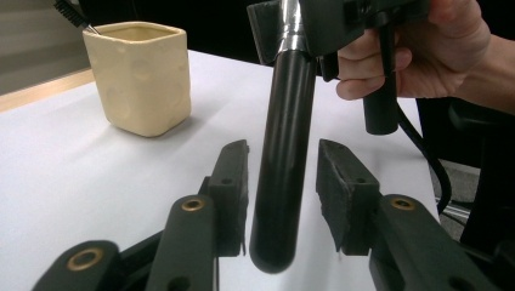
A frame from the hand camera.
to get centred horizontally in the frame, the cream square cup seen at <139, 50> needs to go right.
To be horizontally centred in the photo, the brush seen at <75, 17> would need to move right.
